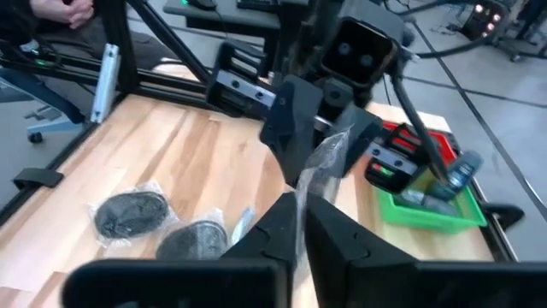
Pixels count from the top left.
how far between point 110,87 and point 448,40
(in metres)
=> 4.604 m
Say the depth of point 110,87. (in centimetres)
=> 54.4 cm
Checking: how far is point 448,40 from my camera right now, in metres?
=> 3.895 m
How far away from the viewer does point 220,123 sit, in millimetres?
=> 587 mm
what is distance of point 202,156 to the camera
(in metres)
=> 0.514 m
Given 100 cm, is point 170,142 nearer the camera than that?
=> Yes
